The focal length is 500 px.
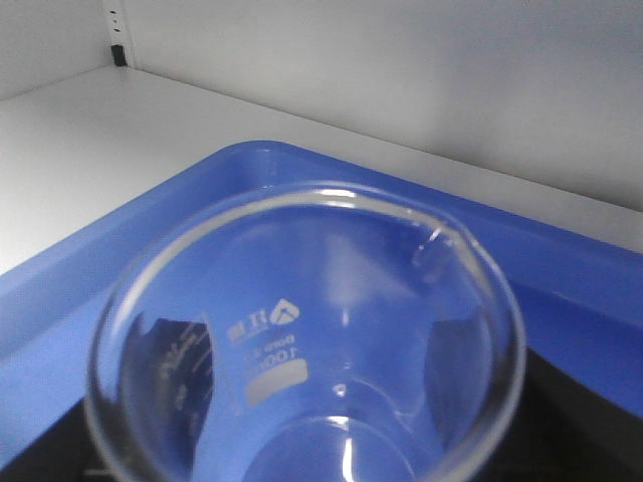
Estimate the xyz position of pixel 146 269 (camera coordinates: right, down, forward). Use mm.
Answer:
(-33, 9, 94)

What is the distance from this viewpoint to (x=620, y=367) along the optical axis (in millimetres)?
249

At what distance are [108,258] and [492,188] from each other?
0.277 metres

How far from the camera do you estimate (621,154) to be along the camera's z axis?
35.4cm

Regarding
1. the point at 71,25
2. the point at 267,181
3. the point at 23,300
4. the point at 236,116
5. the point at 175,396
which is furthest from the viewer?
the point at 71,25

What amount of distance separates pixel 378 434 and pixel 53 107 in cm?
50.3

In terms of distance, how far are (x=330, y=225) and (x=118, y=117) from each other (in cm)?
43.6

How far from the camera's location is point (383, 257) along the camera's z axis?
105mm

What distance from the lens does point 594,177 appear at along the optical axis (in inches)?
14.61

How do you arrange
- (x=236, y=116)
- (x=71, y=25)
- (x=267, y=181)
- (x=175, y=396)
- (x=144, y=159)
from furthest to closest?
1. (x=71, y=25)
2. (x=236, y=116)
3. (x=144, y=159)
4. (x=267, y=181)
5. (x=175, y=396)

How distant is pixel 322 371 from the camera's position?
117 mm

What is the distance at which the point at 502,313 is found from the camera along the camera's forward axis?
0.291 ft

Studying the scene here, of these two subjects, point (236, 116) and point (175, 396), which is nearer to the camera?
point (175, 396)

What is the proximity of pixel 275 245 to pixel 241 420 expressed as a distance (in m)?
0.042

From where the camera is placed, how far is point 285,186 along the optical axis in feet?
1.149

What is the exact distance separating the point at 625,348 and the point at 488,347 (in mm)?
217

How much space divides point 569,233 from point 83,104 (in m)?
0.456

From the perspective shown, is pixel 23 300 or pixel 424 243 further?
pixel 23 300

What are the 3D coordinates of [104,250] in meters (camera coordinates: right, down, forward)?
(-0.121, 0.015, 0.282)

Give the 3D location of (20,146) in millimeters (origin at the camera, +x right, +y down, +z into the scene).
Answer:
(-258, -67, 433)

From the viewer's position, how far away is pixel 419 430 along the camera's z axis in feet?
0.350

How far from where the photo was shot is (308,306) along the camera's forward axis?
4.37 inches

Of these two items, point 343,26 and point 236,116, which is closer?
point 343,26
